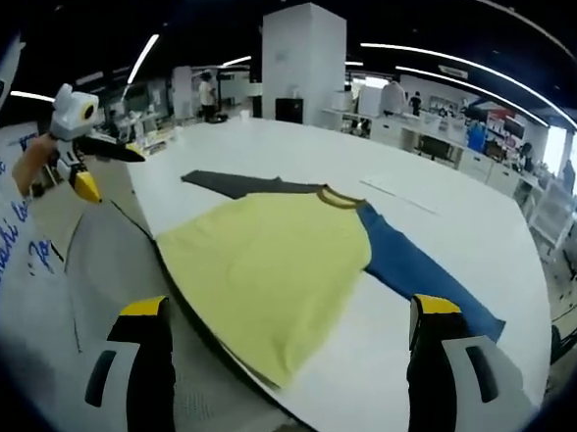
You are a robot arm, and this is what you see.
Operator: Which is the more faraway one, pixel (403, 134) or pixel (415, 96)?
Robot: Pixel (415, 96).
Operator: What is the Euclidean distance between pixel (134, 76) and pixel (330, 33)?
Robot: ~5.39 m.
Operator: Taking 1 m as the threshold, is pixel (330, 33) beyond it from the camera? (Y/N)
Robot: Y.
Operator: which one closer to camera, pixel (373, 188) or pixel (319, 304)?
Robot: Pixel (319, 304).
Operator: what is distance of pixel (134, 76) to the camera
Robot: ~3.69 m.
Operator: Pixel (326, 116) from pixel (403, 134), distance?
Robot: ~1.37 m.
